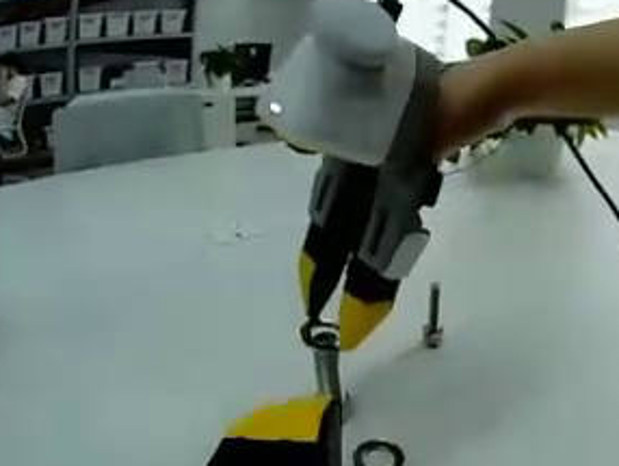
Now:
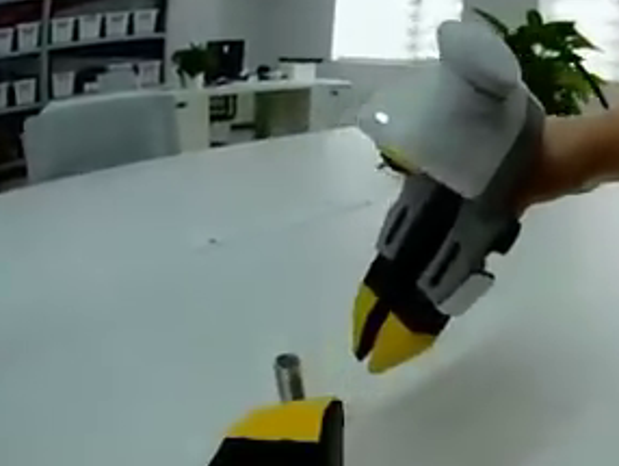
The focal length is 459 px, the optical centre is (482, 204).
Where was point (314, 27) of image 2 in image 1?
hidden
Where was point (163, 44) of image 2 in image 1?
[191, 44]
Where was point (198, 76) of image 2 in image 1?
[224, 77]
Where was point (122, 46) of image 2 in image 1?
[150, 44]
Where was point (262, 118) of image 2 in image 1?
hidden
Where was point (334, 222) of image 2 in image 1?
hidden
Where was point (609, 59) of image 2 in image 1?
out of view
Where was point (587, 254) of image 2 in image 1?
[600, 262]
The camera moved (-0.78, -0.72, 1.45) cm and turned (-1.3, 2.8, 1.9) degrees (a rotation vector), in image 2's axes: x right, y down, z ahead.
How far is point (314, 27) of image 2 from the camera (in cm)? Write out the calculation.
Same point in image 1: hidden, so can't triangulate
Depth ≈ 426.5 cm
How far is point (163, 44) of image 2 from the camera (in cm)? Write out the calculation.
Same point in image 1: (191, 44)
Lens distortion: too large to triangulate
Depth ≈ 384.4 cm
